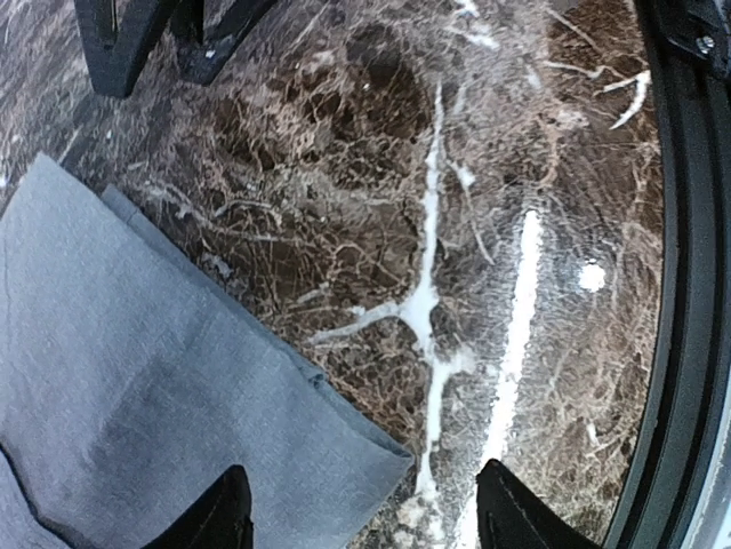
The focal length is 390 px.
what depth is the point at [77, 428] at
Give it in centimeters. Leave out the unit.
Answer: 13.0
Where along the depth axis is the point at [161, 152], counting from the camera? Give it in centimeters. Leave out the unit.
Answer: 16.6
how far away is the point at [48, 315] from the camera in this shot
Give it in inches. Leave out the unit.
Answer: 5.4
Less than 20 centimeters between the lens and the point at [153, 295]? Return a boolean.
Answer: True
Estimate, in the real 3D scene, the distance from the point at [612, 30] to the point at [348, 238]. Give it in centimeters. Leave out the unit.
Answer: 19.5
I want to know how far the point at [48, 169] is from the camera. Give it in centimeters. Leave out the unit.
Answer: 15.0
